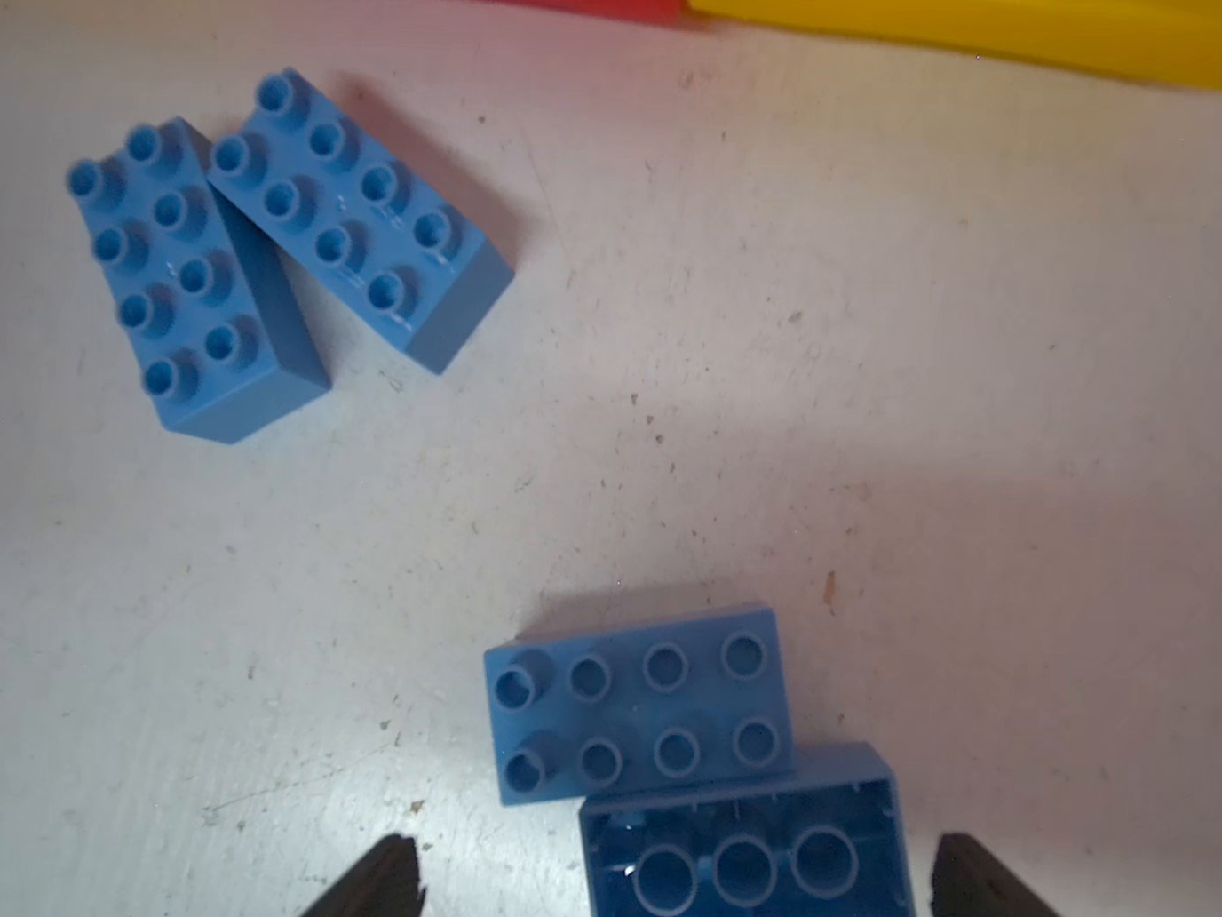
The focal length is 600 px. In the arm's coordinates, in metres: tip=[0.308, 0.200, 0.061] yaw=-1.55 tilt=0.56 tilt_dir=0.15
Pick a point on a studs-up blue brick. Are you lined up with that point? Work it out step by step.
Studs-up blue brick: pixel (637, 704)
Going straight down, the gripper lands at: (689, 806)
Gap right in the image: about -0.012 m
Gap up in the image: about 0.018 m
Image right, in the arm's axes = (cos(yaw), sin(yaw)) = (cos(-1.55), sin(-1.55)) = (0.021, -1.000)
Image up, in the arm's axes = (-sin(yaw), cos(yaw)) = (1.000, 0.021)
Move = gap right * image right + gap up * image up = -0.012 * (0.021, -1.000) + 0.018 * (1.000, 0.021) = (0.018, 0.012) m
Target = tip + move = (0.308, 0.200) + (0.018, 0.012) = (0.326, 0.212) m
Length of the move = sqrt(0.018^2 + 0.012^2) = 0.022 m
Lined up (within 0.02 m)? 0.022 >= 0.02, so no
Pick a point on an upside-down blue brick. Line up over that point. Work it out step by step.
Upside-down blue brick: pixel (748, 874)
Going straight down, the gripper lands at: (689, 806)
Gap right in the image: about 0.013 m
Gap up in the image: about -0.013 m
Image right, in the arm's axes = (cos(yaw), sin(yaw)) = (cos(-1.55), sin(-1.55)) = (0.021, -1.000)
Image up, in the arm's axes = (-sin(yaw), cos(yaw)) = (1.000, 0.021)
Move = gap right * image right + gap up * image up = 0.013 * (0.021, -1.000) + (-0.013) * (1.000, 0.021) = (-0.013, -0.013) m
Target = tip + move = (0.308, 0.200) + (-0.013, -0.013) = (0.295, 0.187) m
Length of the move = sqrt((-0.013)^2 + (-0.013)^2) = 0.018 m
Lined up to begin with (within 0.02 m)? 0.018 < 0.02, so yes
